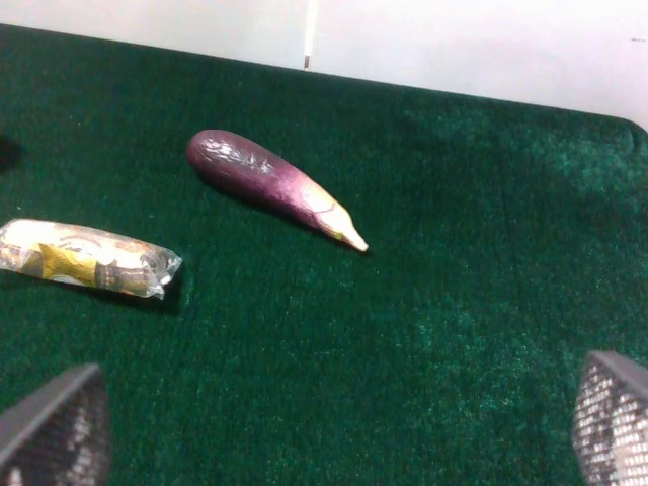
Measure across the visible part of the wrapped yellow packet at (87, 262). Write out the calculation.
True size ≈ 4.3 cm
Edges: (83, 285), (94, 228)
Apparent size = √((94 − 83)² + (285 − 228)²) = 58 px
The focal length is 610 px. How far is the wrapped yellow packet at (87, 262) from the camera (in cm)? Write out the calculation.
Distance = focal length × true size ÷ apparent size = 610 × 4.3 ÷ 58 = 45.2 cm
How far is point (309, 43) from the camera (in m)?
0.660
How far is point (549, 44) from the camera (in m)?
0.645
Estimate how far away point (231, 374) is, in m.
0.415
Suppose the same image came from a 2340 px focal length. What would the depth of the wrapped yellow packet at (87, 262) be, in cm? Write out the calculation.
Distance = focal length × true size ÷ apparent size = 2340 × 4.3 ÷ 58 = 173.5 cm
